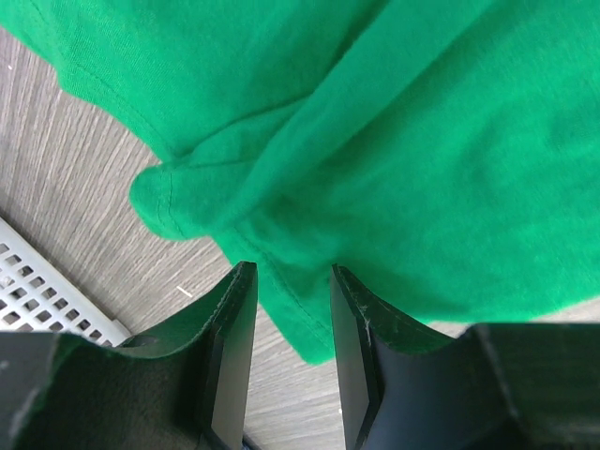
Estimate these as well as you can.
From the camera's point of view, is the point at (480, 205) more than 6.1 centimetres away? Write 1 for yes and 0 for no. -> 1
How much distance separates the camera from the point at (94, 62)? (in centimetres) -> 14.2 centimetres
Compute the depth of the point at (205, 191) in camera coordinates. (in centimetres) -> 13.8 centimetres
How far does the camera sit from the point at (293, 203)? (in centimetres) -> 14.9 centimetres
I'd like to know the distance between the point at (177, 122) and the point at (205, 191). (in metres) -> 0.031 metres
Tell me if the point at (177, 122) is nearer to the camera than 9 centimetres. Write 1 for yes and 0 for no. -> 0
